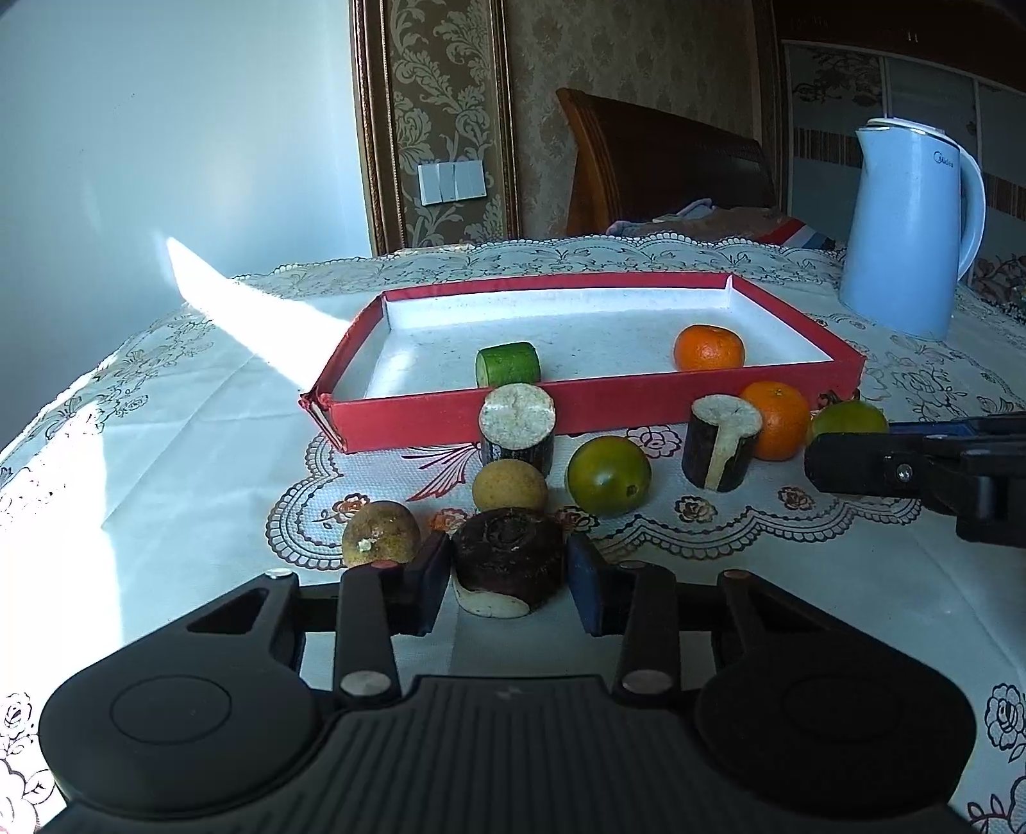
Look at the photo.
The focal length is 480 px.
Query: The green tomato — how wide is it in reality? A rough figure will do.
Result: Roughly 3 cm.
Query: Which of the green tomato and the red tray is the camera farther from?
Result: The red tray.
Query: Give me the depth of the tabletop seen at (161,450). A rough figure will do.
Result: Roughly 25 cm.
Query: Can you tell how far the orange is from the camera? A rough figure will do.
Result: Roughly 26 cm.
